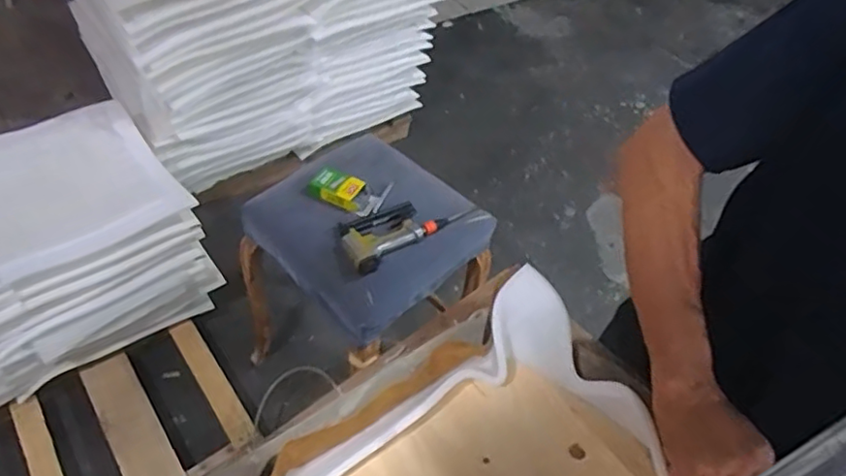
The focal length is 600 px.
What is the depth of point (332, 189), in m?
1.39
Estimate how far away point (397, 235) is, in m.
1.30
